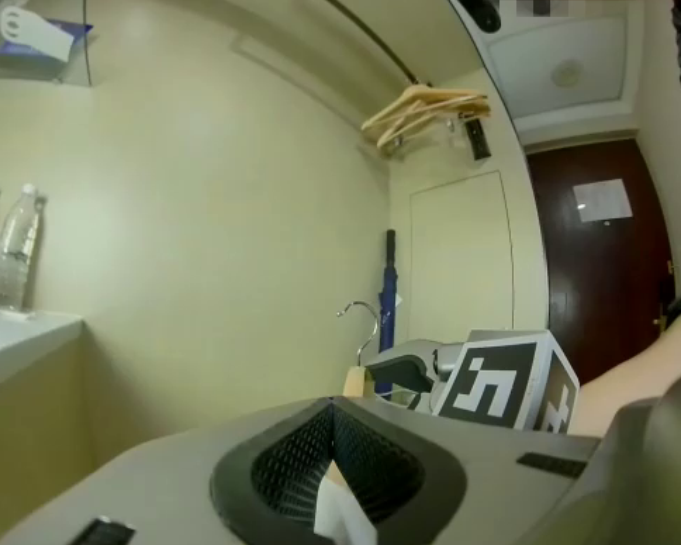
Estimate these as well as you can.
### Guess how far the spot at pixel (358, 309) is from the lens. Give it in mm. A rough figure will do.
~728 mm.

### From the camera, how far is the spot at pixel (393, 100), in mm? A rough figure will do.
~970 mm.

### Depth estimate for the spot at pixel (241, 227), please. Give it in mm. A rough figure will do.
~474 mm.

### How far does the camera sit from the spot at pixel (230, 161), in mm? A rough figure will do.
~463 mm.

